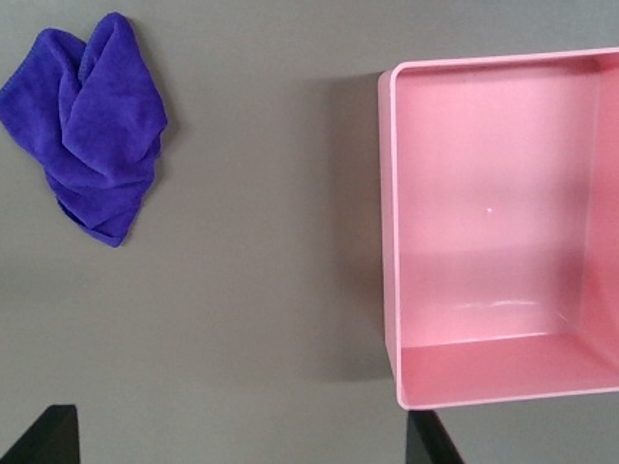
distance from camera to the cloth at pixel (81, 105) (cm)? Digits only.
49.8
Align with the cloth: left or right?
left
